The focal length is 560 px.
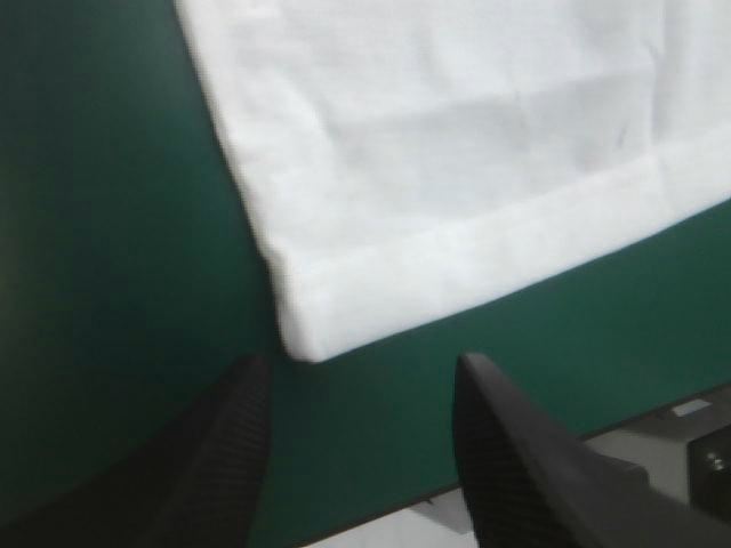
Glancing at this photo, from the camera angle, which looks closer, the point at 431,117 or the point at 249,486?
the point at 249,486

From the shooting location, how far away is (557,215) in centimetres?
16.5

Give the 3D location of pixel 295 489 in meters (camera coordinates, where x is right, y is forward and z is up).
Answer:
(-0.018, 0.160, -0.069)

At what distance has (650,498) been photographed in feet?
0.225

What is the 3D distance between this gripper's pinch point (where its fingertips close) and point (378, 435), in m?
0.050

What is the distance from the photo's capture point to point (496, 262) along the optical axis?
16.2 centimetres

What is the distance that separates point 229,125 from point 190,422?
0.071 metres

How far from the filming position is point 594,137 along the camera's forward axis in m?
0.163

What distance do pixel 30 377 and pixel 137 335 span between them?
0.082 ft

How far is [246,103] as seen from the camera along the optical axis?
131mm

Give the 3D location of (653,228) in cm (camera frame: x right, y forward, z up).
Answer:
(9.0, 17.5, 0.5)

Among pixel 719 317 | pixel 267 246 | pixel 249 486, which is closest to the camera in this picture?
pixel 249 486

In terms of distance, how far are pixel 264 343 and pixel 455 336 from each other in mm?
56

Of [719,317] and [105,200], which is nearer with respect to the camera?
[105,200]

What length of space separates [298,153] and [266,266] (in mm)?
29

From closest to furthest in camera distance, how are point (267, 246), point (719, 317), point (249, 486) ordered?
point (249, 486) → point (267, 246) → point (719, 317)

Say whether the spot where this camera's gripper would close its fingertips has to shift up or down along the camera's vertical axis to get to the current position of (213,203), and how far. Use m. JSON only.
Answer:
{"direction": "up", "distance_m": 0.042}

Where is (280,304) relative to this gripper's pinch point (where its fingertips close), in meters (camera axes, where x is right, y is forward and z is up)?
(-0.022, 0.025, 0.017)

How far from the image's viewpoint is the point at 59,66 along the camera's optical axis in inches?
4.74

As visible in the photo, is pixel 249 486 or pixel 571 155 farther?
pixel 571 155

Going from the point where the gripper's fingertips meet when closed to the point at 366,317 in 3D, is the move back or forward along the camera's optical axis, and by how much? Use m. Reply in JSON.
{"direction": "forward", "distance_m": 0.032}

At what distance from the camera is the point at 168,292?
13.7 centimetres

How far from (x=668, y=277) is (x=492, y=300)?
63mm

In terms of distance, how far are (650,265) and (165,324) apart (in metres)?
0.146

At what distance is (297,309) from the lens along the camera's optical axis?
0.145m

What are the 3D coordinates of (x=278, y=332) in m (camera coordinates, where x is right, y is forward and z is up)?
(-0.022, 0.147, -0.023)

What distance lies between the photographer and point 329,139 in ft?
0.459
